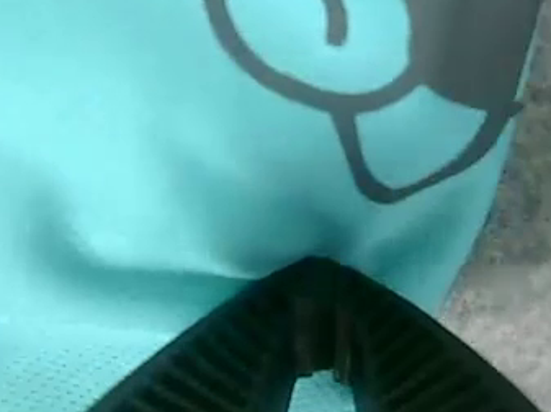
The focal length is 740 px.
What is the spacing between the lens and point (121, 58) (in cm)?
11.3

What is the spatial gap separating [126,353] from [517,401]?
71 mm

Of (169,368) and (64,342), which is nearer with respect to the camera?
(169,368)

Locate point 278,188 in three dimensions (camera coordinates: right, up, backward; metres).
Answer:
(0.001, 0.003, -0.117)

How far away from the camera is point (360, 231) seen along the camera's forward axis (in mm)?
119

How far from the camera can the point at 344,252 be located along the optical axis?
4.81 inches

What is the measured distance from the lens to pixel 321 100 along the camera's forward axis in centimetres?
10.9

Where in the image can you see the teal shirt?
[172,13]

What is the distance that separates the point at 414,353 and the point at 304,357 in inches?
0.85

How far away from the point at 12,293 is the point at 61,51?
44 millimetres

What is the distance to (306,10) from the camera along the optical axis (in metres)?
0.104

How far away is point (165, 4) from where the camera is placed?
0.354 ft

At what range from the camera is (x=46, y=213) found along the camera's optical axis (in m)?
0.126

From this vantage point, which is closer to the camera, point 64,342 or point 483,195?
point 483,195

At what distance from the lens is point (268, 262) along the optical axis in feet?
0.409

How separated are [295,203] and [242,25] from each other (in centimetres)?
2.9

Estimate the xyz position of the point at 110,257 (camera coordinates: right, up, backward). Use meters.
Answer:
(-0.027, -0.008, -0.128)
